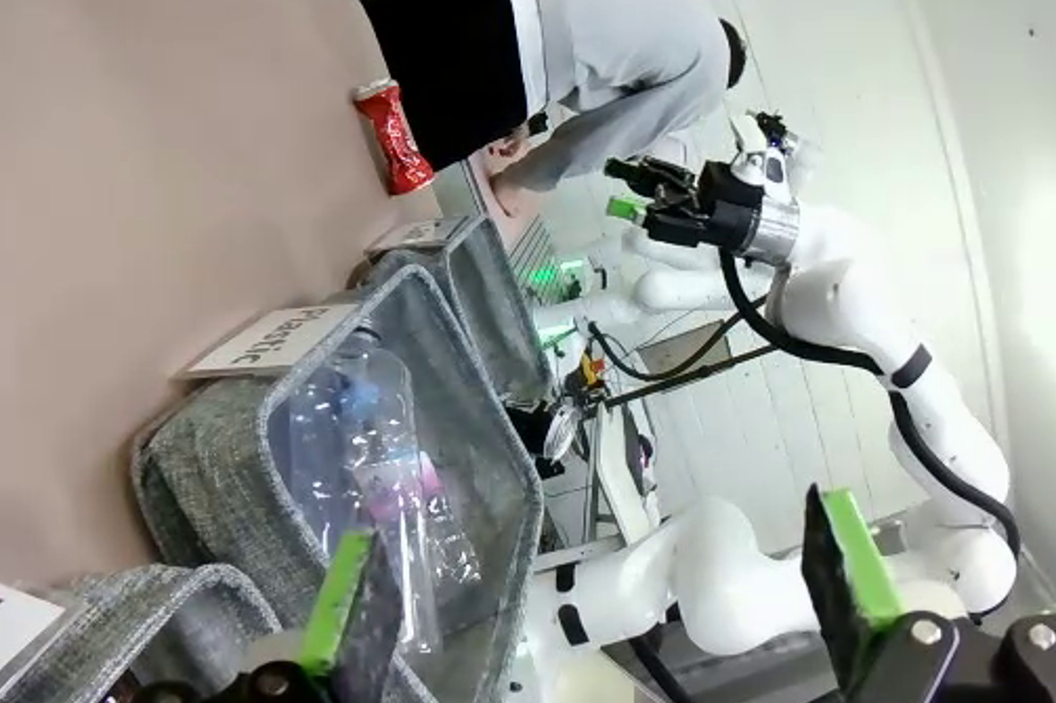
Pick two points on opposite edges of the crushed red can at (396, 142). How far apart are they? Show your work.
Actual span ≈ 12.3 cm
Opposite edges: (373, 84), (415, 190)
Span in the image = √((415 − 373)² + (190 − 84)²) = 114 px
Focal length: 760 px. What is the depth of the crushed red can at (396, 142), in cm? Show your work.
Distance = focal length × actual span / span in the image = 760 × 12.3 / 114 = 82.0 cm
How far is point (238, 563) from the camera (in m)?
0.305
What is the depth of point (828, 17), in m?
2.985
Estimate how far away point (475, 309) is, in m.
0.899
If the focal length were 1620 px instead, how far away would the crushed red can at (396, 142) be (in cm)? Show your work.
Distance = focal length × actual span / span in the image = 1620 × 12.3 / 114 = 174.8 cm
